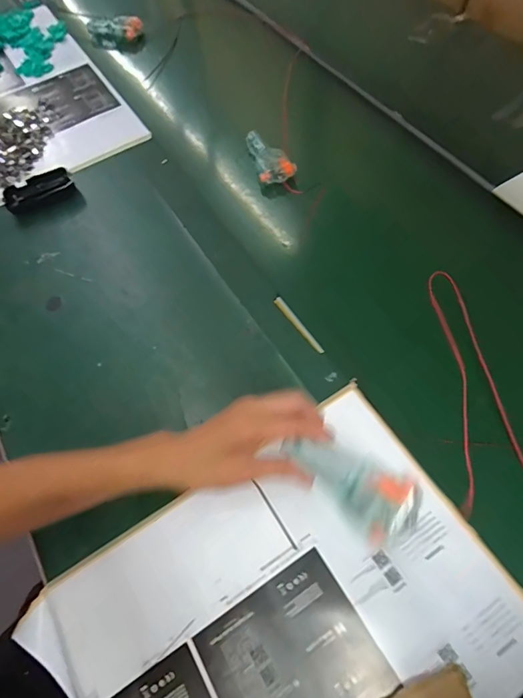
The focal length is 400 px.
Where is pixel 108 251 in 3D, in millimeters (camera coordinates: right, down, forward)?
(-236, -151, 617)

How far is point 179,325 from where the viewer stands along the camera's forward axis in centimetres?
54.6

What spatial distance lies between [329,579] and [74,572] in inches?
10.35

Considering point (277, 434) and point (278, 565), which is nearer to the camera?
point (277, 434)

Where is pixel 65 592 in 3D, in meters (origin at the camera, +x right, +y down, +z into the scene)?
(-0.201, 0.249, 0.409)

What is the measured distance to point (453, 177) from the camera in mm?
809

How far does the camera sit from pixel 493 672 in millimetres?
358

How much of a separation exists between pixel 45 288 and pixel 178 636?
0.478 metres

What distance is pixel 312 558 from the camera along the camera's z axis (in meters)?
0.407

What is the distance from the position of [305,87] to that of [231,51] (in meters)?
0.372

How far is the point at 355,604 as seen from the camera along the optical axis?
15.32 inches

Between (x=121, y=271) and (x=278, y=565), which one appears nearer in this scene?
(x=278, y=565)

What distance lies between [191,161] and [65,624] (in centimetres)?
66.7

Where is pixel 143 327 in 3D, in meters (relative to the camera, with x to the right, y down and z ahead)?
(-0.162, -0.030, 0.545)

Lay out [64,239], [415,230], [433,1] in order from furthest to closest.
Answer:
[433,1]
[415,230]
[64,239]

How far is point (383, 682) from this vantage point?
1.181ft

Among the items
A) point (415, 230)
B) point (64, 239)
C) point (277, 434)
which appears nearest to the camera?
point (277, 434)

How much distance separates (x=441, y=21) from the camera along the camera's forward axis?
90.3 cm

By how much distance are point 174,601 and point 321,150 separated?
0.855 m

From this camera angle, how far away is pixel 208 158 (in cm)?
68.7

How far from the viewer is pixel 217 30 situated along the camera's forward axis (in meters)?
1.073

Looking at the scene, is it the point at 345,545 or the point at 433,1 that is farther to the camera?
the point at 433,1

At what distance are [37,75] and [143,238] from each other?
556 mm
